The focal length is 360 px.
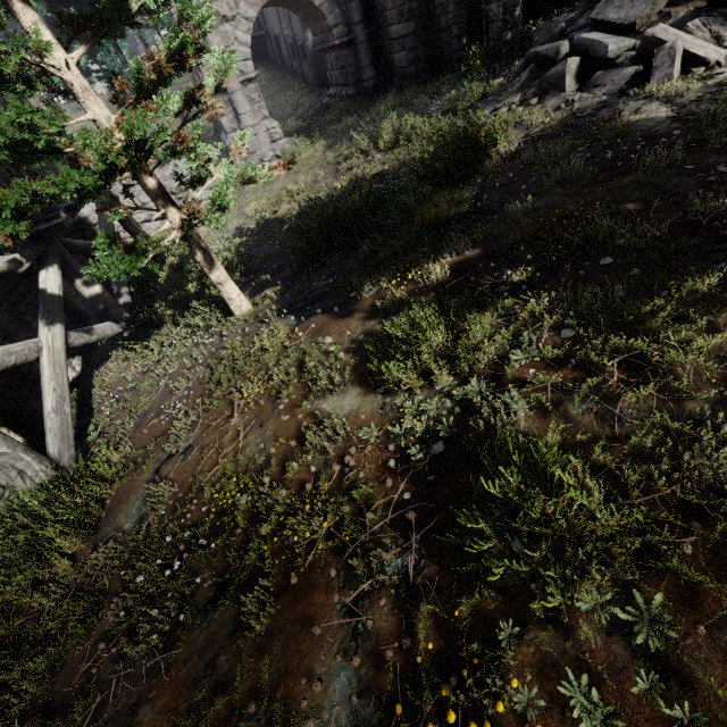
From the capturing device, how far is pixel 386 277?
525cm

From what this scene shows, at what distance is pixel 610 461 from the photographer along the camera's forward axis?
254 centimetres

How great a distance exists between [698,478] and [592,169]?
462 cm

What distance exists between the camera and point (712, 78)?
17.8ft

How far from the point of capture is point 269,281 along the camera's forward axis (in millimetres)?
8039

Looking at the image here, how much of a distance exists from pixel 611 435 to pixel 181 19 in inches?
226

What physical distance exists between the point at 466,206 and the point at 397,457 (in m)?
4.22

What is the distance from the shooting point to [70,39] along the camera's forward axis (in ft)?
15.7

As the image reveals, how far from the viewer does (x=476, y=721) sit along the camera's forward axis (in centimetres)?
210

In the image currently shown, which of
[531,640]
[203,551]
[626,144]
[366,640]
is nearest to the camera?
[531,640]

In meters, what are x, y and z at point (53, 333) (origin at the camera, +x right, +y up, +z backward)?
(-5.37, 0.52, -6.30)

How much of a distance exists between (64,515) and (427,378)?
16.6ft

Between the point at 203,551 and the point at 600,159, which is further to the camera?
the point at 600,159

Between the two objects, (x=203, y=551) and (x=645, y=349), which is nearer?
(x=645, y=349)

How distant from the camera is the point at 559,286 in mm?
4043

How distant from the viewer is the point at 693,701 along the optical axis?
181cm

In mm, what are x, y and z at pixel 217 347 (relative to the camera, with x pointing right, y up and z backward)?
(-2772, 313, -6902)

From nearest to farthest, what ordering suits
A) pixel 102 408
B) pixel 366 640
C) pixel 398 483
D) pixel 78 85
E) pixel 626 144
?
pixel 366 640 < pixel 398 483 < pixel 78 85 < pixel 626 144 < pixel 102 408

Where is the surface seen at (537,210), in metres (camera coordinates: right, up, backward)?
(2.41, 2.11, -5.03)

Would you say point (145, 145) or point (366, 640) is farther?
point (145, 145)

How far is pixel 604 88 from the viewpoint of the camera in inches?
260

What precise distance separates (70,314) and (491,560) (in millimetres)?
12472

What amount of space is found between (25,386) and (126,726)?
7910 mm
